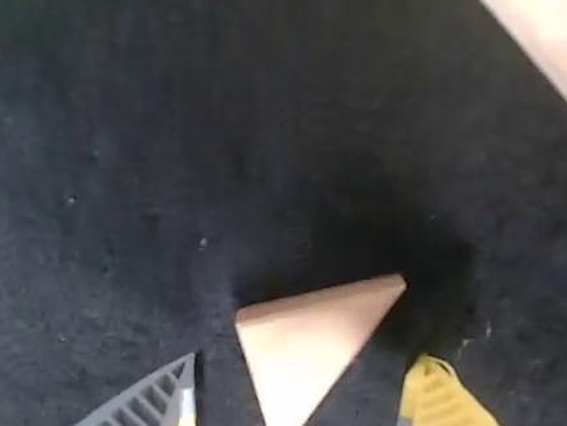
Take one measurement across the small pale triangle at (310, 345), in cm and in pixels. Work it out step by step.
True size: about 2.3 cm
Opposite edges: (257, 304), (344, 371)
Size in the image = sqrt((344 - 257)^2 + (371 - 304)^2) = 110 px
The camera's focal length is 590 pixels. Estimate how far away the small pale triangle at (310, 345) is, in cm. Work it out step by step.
Distance = focal length * true size / size in the image = 590 * 2.3 / 110 = 12.3 cm
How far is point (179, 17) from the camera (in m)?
0.108
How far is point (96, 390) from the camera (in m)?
0.144
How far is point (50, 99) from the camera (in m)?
0.117
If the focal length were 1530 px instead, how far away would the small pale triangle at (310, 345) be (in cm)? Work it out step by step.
Distance = focal length * true size / size in the image = 1530 * 2.3 / 110 = 32.0 cm
